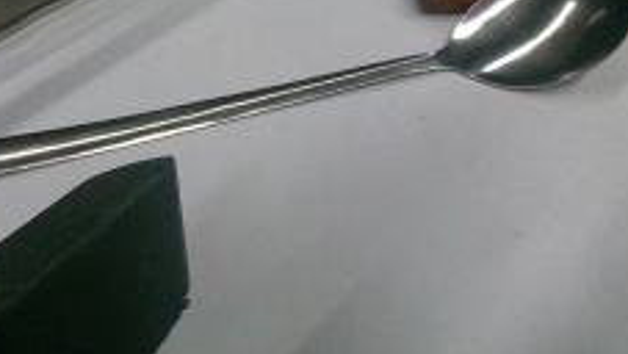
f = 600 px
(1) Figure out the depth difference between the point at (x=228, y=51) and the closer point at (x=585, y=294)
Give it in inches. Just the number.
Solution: 1.9
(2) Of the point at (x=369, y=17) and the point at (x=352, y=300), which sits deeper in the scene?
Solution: point at (x=369, y=17)
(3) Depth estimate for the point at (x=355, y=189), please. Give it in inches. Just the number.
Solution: 5.7
